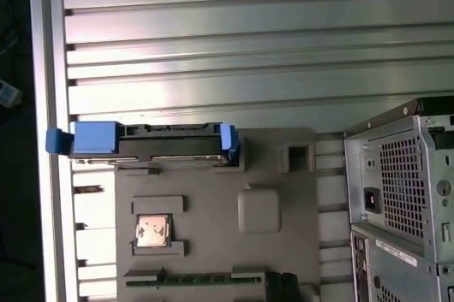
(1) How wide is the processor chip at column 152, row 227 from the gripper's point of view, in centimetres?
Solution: I'd put it at 3.5 cm.
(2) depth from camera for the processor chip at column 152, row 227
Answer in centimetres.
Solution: About 35.4 cm.
